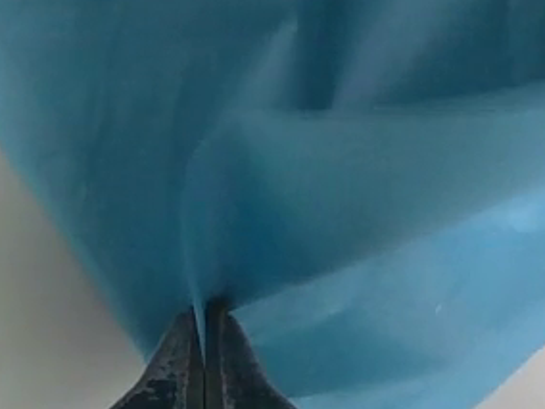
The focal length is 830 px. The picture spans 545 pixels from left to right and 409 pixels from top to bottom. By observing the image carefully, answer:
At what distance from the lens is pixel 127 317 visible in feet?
0.466

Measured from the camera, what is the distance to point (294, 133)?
0.486ft

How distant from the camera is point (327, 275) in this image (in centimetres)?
15.4

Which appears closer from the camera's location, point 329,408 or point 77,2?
point 77,2

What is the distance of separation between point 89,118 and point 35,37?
15mm

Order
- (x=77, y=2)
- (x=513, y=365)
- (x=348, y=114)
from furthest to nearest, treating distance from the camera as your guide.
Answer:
(x=513, y=365) → (x=348, y=114) → (x=77, y=2)

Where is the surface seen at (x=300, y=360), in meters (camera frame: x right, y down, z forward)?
(0.005, 0.030, 0.160)

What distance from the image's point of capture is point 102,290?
0.140 metres

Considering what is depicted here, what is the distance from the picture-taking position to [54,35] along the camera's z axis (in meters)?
0.125

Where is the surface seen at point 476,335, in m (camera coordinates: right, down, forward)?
(0.045, 0.029, 0.186)

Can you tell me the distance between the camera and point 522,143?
0.555ft

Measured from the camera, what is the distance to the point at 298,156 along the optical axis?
0.486 ft

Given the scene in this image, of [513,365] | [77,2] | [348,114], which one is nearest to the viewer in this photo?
[77,2]

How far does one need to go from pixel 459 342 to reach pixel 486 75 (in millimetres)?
57

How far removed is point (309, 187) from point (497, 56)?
0.054m

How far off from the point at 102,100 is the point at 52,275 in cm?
3.0

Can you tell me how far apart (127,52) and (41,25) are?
0.014m

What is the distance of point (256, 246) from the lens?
5.77 inches

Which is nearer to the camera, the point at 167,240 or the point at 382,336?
the point at 167,240

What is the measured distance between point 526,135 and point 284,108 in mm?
53

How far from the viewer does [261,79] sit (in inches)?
5.72

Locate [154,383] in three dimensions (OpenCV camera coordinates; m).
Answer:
(-0.015, 0.023, 0.104)

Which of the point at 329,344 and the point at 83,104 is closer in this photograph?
the point at 83,104
